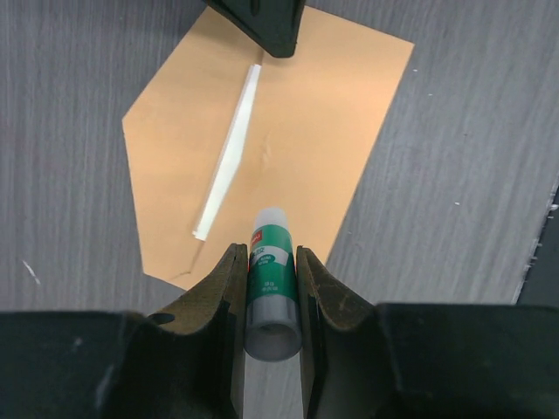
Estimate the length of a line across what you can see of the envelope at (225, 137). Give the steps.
True size ≈ 16.5 cm
Edges: (136, 101), (354, 189)
Apparent size = √((354 - 136)² + (189 - 101)²) = 235 px
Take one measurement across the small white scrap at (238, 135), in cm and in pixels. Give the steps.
True size ≈ 12.7 cm
Edges: (202, 240), (260, 72)
Apparent size = √((260 - 202)² + (240 - 72)²) = 178 px
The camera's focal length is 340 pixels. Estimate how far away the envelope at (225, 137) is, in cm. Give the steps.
Depth = focal length · true size / apparent size = 340 · 16.5 / 235 = 23.9 cm
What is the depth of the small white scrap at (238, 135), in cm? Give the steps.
Depth = focal length · true size / apparent size = 340 · 12.7 / 178 = 24.3 cm
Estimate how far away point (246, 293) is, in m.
0.123
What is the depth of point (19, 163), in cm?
26.9
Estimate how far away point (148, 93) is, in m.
0.240
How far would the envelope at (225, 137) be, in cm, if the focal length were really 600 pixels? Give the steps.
Depth = focal length · true size / apparent size = 600 · 16.5 / 235 = 42.1 cm
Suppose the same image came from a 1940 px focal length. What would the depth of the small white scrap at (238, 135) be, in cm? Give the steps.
Depth = focal length · true size / apparent size = 1940 · 12.7 / 178 = 138.4 cm
